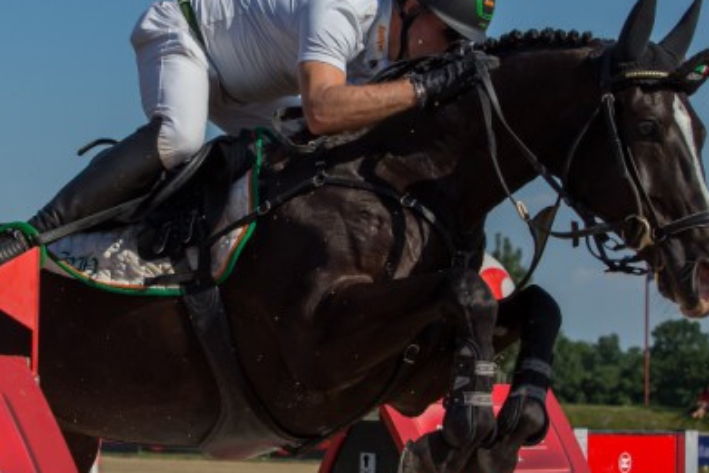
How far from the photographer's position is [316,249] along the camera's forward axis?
9390 millimetres

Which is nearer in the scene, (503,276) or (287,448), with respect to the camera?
(287,448)

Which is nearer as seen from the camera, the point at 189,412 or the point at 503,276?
the point at 189,412

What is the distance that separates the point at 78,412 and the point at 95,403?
0.15 meters

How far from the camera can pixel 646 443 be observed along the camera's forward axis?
523 inches

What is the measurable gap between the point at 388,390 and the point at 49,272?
1278mm

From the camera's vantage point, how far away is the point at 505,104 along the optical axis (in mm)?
9886

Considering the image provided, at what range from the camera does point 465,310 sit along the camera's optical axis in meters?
8.64

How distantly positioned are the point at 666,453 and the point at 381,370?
4.15 metres

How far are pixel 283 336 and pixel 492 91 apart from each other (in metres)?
1.06

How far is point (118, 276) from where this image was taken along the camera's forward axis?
968cm

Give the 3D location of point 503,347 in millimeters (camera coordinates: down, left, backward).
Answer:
(364, -489, -9892)

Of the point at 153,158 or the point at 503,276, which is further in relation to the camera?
the point at 503,276

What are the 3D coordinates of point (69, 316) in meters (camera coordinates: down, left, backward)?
(0.27, 0.95, -10.05)

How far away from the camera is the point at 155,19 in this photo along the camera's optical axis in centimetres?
1039

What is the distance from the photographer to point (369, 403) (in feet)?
31.6

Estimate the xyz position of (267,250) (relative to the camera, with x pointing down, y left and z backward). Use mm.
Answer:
(46, 277, -9582)

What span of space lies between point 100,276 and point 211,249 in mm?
370

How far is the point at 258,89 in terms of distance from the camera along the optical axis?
34.0 feet

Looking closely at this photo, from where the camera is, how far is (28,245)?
970 centimetres

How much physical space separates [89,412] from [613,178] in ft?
6.71
